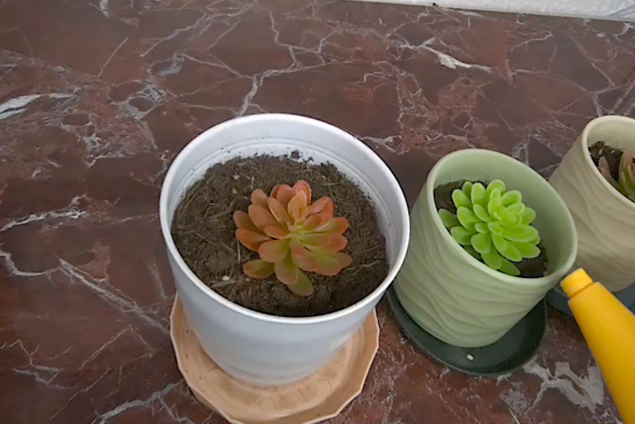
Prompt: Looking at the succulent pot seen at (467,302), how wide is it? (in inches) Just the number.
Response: 5.1

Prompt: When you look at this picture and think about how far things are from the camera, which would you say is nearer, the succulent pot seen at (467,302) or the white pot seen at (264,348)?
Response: white pot

